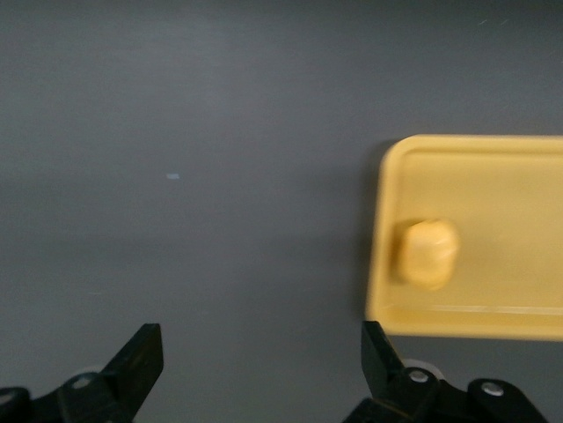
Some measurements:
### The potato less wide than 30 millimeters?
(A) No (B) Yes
A

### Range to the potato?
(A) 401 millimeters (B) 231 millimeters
A

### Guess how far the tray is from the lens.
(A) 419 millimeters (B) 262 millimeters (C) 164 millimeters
A

